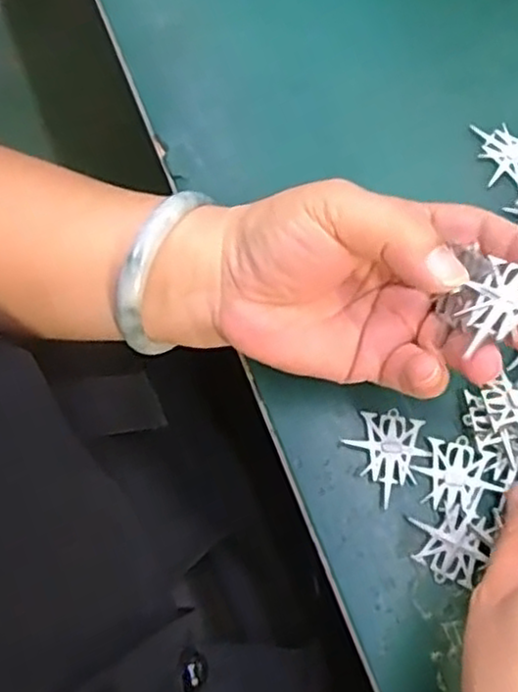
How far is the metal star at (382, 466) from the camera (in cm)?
30.3
